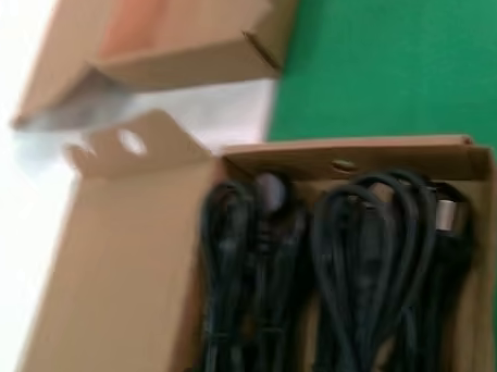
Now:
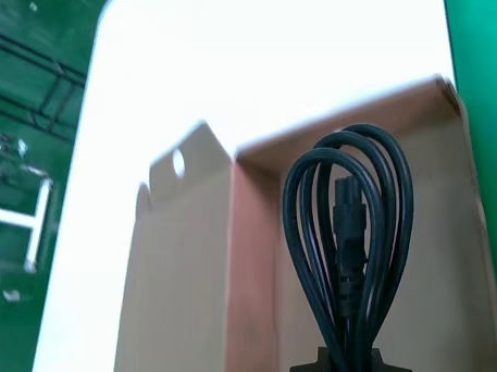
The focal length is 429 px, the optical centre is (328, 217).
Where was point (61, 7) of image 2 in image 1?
out of view
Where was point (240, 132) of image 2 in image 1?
out of view
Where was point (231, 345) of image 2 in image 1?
out of view
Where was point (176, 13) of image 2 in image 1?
out of view
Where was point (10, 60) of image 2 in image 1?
out of view
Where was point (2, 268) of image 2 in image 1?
out of view
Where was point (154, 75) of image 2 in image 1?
out of view
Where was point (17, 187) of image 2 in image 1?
out of view
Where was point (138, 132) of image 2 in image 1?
out of view
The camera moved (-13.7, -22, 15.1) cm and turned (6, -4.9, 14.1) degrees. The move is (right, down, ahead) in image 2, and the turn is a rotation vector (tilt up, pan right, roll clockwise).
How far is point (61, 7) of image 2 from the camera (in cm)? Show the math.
In image 1: out of view, so can't triangulate
Depth ≈ 283.0 cm
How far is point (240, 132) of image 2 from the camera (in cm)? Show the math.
In image 1: out of view, so can't triangulate
Depth ≈ 40.4 cm
